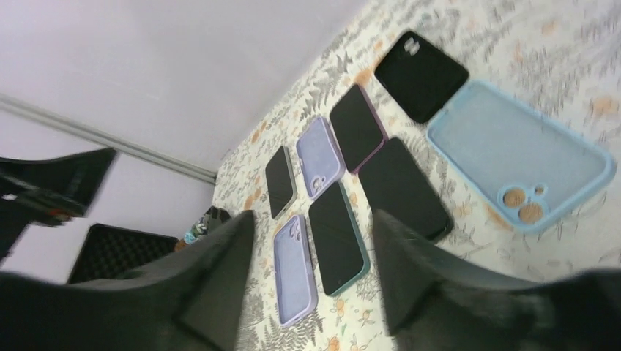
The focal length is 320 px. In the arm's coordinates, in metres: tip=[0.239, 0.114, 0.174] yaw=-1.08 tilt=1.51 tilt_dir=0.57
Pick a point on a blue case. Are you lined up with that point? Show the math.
Blue case: at (533, 167)
Going straight down, the gripper lands at: (497, 281)
Gap right in the picture ~ 0.053 m
Gap up in the picture ~ 0.075 m
Picture right, in the arm's axes = (cos(yaw), sin(yaw)) = (cos(-1.08), sin(-1.08)) = (0.471, -0.882)
Picture up, in the arm's axes = (-sin(yaw), cos(yaw)) = (0.882, 0.471)
Move = gap right * picture right + gap up * picture up = 0.053 * (0.471, -0.882) + 0.075 * (0.882, 0.471) = (0.091, -0.011) m
Target = tip + move = (0.239, 0.114) + (0.091, -0.011) = (0.330, 0.103) m
Length of the move = sqrt(0.091**2 + (-0.011)**2) = 0.092 m
Lined up (within 0.02 m)? 0.092 >= 0.02, so no
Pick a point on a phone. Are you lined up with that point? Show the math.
Phone: at (421, 76)
Going straight down, the gripper lands at: (497, 281)
Gap right in the picture ~ -0.012 m
Gap up in the picture ~ 0.248 m
Picture right, in the arm's axes = (cos(yaw), sin(yaw)) = (cos(-1.08), sin(-1.08)) = (0.471, -0.882)
Picture up, in the arm's axes = (-sin(yaw), cos(yaw)) = (0.882, 0.471)
Move = gap right * picture right + gap up * picture up = -0.012 * (0.471, -0.882) + 0.248 * (0.882, 0.471) = (0.213, 0.127) m
Target = tip + move = (0.239, 0.114) + (0.213, 0.127) = (0.452, 0.241) m
Length of the move = sqrt(0.213**2 + 0.127**2) = 0.248 m
Lined up (within 0.02 m)? 0.248 >= 0.02, so no
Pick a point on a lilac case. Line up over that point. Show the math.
Lilac case: at (296, 288)
Going straight down, the gripper lands at: (497, 281)
Gap right in the picture ~ -0.263 m
Gap up in the picture ~ 0.050 m, after correcting for the viewing angle (in raw pixels, the point is below the landing spot)
Picture right, in the arm's axes = (cos(yaw), sin(yaw)) = (cos(-1.08), sin(-1.08)) = (0.471, -0.882)
Picture up, in the arm's axes = (-sin(yaw), cos(yaw)) = (0.882, 0.471)
Move = gap right * picture right + gap up * picture up = -0.263 * (0.471, -0.882) + 0.050 * (0.882, 0.471) = (-0.080, 0.256) m
Target = tip + move = (0.239, 0.114) + (-0.080, 0.256) = (0.159, 0.370) m
Length of the move = sqrt((-0.080)**2 + 0.256**2) = 0.268 m
Lined up to begin with (within 0.02 m)? 0.268 >= 0.02, so no
